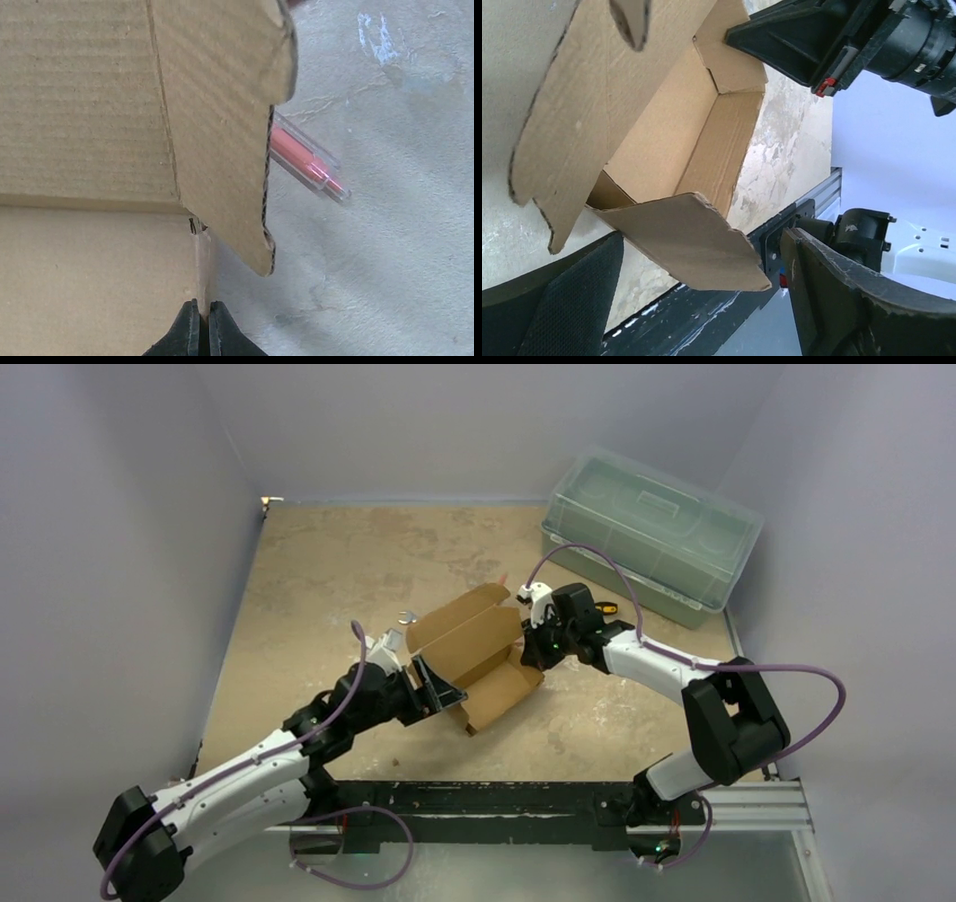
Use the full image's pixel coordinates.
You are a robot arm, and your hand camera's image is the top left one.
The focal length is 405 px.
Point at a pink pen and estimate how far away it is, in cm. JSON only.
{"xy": [306, 162], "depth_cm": 17.8}
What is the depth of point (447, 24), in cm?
16.6
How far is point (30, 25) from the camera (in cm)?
11.3
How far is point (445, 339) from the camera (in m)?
0.174
